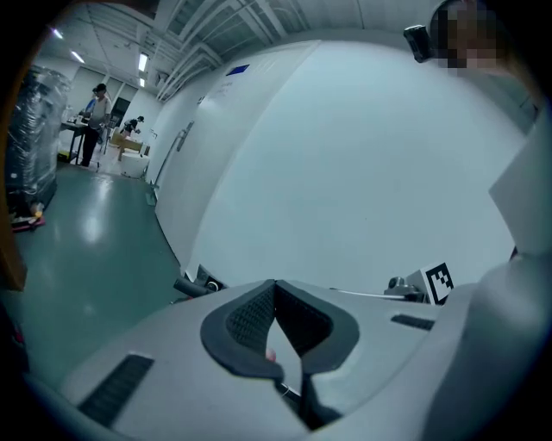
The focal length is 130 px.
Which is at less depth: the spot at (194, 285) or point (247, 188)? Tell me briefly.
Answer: The spot at (194, 285), I think.
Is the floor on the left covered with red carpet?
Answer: No, it's smooth and green
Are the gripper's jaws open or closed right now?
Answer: The gripper looks partly open, with a gap between its dark jaws.
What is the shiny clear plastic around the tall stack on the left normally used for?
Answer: Wrapping and protecting goods
